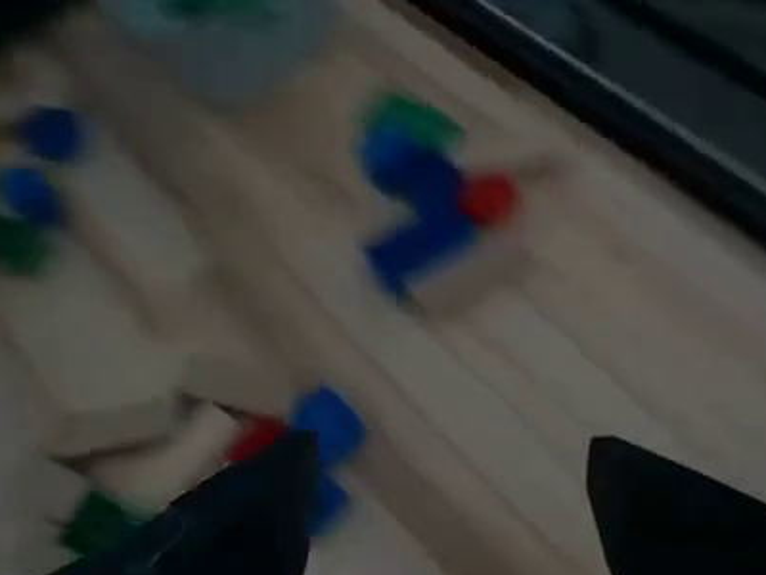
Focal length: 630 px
the blue block at x=322, y=413 camera range:
345 mm
the small red block at x=493, y=192 camera distance:
393 mm
estimated width of the small red block at x=493, y=192:
36 mm
